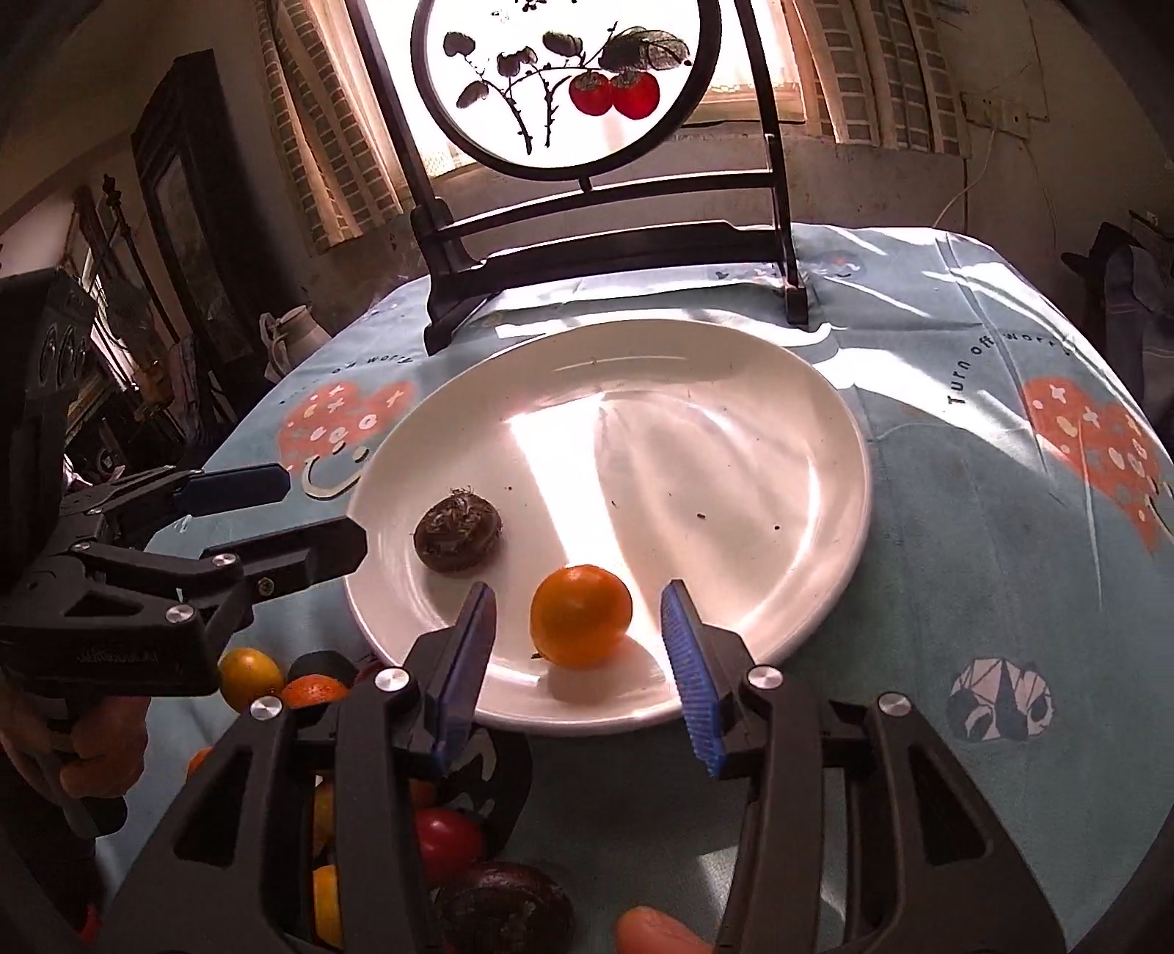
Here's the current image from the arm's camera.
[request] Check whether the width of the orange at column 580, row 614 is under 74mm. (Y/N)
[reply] Y.
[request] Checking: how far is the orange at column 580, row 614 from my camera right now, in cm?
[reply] About 14cm from the camera.
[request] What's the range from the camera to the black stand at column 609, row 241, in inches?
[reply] I'd say 15in.
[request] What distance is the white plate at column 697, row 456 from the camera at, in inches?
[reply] Looks like 9in.
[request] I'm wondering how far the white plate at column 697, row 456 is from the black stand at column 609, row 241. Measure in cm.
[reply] The distance is about 26cm.
